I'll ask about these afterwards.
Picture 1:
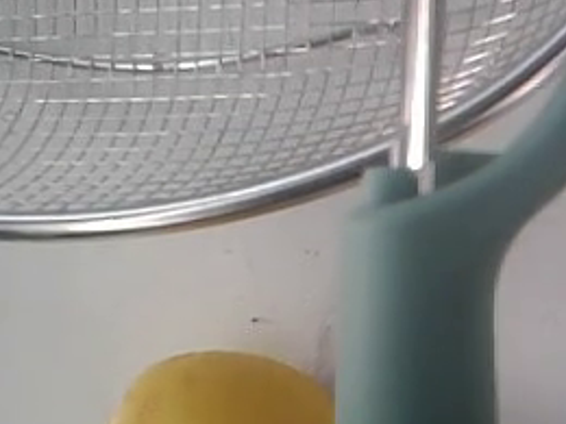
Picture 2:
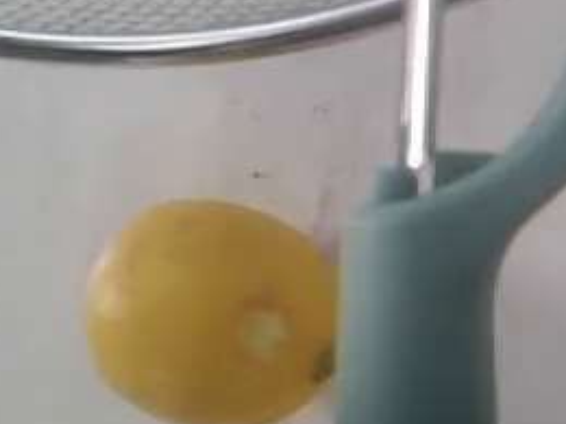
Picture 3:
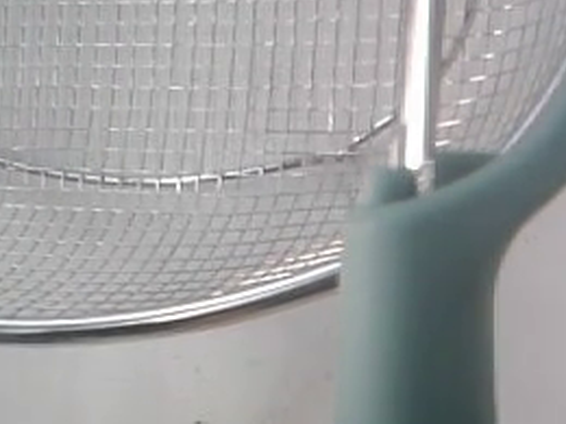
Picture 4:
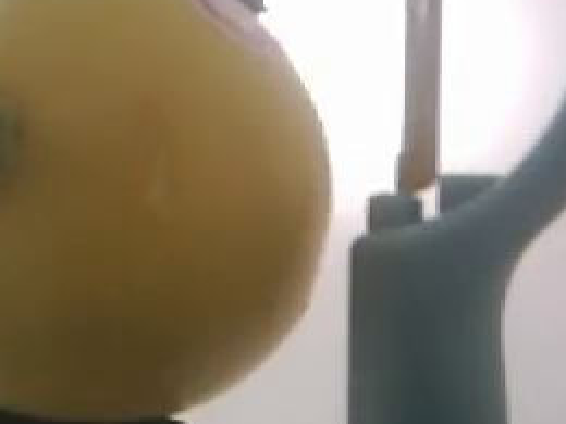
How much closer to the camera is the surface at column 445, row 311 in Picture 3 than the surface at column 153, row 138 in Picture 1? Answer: 20.0 cm.
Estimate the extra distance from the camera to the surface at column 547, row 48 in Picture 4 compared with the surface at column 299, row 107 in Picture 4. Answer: 31.0 cm.
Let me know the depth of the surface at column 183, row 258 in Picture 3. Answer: 31.2 cm.
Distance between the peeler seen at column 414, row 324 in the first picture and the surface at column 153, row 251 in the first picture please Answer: 21.2 cm.
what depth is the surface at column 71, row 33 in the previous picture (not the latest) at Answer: 34.3 cm.
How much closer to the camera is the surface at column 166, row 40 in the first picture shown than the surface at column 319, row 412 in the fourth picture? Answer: 22.4 cm.
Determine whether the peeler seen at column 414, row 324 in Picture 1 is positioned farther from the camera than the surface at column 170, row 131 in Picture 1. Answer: No.
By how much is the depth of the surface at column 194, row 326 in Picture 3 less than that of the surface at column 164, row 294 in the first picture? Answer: 6.9 cm.
